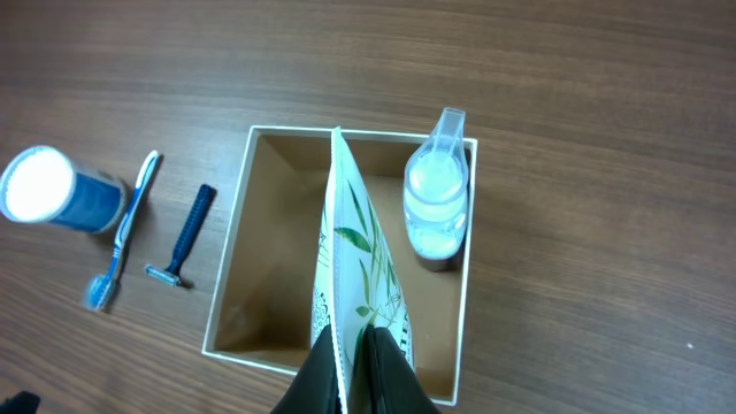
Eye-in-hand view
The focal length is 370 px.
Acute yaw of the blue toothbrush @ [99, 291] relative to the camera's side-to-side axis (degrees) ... 71 degrees
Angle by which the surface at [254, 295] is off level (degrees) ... 88 degrees
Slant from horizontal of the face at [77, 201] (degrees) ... 88 degrees
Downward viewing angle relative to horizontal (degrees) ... 73 degrees
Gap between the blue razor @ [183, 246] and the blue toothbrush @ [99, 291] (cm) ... 3.6 cm
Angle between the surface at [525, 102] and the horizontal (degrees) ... 0 degrees
